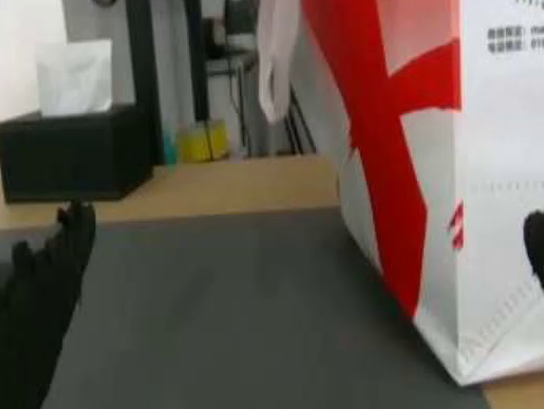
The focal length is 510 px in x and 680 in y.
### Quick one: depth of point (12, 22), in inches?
35.7in

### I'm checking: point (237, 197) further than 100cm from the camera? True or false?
False

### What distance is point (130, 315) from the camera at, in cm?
46.0cm

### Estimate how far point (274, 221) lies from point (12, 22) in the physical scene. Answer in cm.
59.5cm

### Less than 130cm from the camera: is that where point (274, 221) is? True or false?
True

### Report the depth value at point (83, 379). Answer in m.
0.381m

